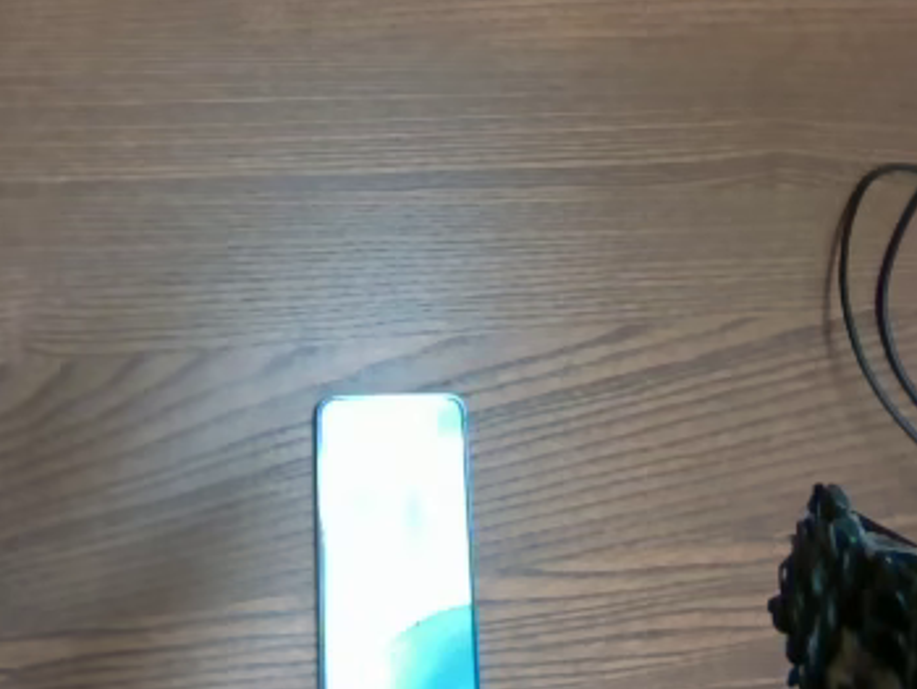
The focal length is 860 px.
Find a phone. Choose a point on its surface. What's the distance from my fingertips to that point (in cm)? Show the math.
Where the fingertips would meet: at (389, 546), depth ~ 9.5 cm
Phone: at (391, 470), depth ~ 42.1 cm
Forward = object depth - fingertip depth = 42.1 - 9.5 = 32.6 cm
Right of the fingertips ~ -0.2 cm
Down from the fingertips ~ 7.7 cm
Distance = sqrt(forward**2 + right**2 + down**2) = sqrt(32.6**2 + (-0.2)**2 + 7.7**2) = 33.5 cm
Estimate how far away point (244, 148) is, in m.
0.455
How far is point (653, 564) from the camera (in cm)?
44.7
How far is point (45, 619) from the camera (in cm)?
37.7
